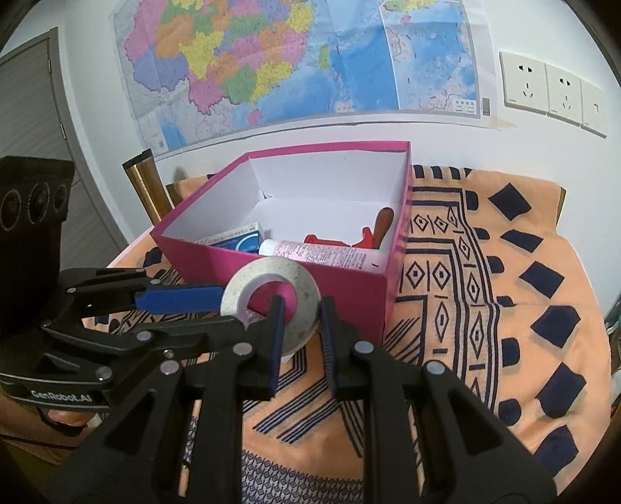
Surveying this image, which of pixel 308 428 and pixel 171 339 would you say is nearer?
pixel 171 339

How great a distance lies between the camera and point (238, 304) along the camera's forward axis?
0.436 ft

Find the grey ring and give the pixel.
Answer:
(272, 298)

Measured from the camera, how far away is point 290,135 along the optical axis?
16.44 inches

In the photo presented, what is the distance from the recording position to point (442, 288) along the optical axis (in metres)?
0.227

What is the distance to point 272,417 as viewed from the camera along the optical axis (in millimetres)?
165

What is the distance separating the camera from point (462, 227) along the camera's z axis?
0.291 metres

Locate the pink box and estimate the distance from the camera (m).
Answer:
(330,279), 0.158 m

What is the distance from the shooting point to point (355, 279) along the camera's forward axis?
5.77 inches

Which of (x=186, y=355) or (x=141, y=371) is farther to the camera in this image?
(x=186, y=355)

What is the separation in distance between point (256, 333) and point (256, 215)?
0.360 m

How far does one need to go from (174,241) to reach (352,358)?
228 mm

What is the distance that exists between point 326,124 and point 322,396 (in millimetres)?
392

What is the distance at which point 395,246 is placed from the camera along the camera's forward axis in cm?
14.9

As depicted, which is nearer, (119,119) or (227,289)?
(227,289)

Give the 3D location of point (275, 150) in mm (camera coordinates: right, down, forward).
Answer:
(-44, -159, 386)

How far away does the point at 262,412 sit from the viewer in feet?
0.559

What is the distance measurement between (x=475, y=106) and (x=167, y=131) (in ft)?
2.369

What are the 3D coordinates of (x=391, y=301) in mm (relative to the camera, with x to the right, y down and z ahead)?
(77, 49, 189)
